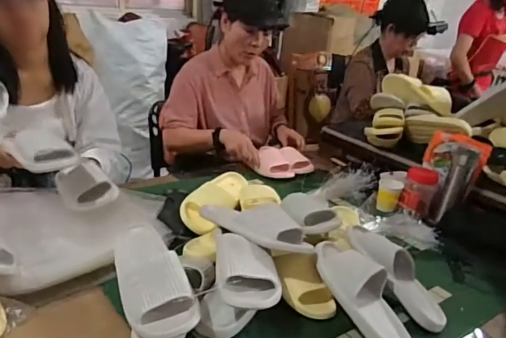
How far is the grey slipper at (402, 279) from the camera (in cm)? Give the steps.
Edge pixels: (354, 225), (442, 330)
Real span across the line of sight ≈ 28.0 cm
Span in the image = √((442 - 354)² + (330 - 225)²) = 137 px
Focal length ≈ 430 px
Depth = focal length × real span / span in the image = 430 × 28.0 / 137 = 87.9 cm
